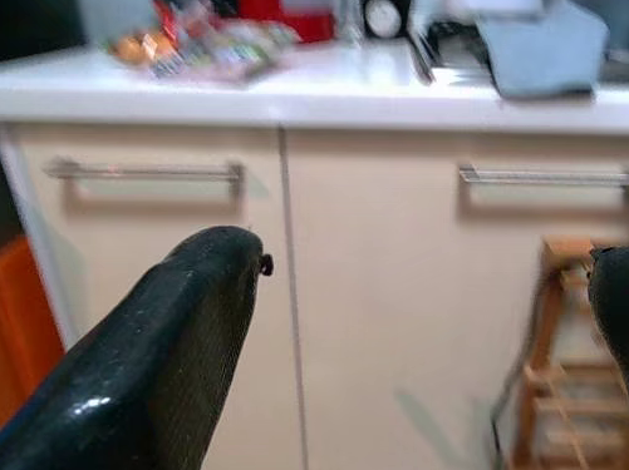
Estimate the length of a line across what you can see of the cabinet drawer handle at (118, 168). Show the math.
Actual size ~ 20.4 cm
Edge pixels: (50, 162), (243, 179)
Size in the image = sqrt((243 - 50)**2 + (179 - 162)**2) = 194 px
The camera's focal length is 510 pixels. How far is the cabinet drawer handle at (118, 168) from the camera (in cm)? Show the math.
Distance = focal length * actual size / size in the image = 510 * 20.4 / 194 = 53.6 cm
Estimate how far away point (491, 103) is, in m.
0.485
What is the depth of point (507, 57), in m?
0.471
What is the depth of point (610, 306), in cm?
9.6
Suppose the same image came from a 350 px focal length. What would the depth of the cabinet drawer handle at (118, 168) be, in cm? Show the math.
Distance = focal length * actual size / size in the image = 350 * 20.4 / 194 = 36.8 cm
